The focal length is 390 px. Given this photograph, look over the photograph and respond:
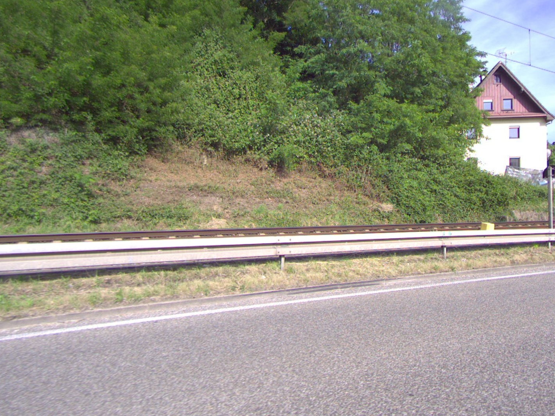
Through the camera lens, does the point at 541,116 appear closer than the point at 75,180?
No

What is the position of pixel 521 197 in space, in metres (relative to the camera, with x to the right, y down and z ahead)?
(12.87, -0.56, 19.73)

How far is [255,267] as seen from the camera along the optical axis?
20.8 feet

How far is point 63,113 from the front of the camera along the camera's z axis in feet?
45.4

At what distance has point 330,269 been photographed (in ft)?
21.8

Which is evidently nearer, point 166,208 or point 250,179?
point 166,208

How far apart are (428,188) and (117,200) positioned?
14.3m

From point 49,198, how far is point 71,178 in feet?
3.03

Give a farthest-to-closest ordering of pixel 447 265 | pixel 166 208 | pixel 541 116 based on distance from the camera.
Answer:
pixel 541 116
pixel 166 208
pixel 447 265

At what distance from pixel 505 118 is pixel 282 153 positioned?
88.3 feet

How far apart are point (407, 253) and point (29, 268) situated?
6.58m

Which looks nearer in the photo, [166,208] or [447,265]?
[447,265]

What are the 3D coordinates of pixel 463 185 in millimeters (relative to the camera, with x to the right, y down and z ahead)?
(9983, -1147, 20276)

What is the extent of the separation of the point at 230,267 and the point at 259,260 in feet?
1.97

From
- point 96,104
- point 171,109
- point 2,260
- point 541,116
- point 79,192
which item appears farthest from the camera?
point 541,116

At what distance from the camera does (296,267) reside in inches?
256

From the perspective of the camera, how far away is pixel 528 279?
694 centimetres

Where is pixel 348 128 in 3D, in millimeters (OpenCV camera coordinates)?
(3681, -3943, 19615)

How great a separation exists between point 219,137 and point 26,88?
25.0 ft

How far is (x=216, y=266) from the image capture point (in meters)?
6.09

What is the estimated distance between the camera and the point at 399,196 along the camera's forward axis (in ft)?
58.0

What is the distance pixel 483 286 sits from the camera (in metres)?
6.36

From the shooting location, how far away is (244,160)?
18944 mm
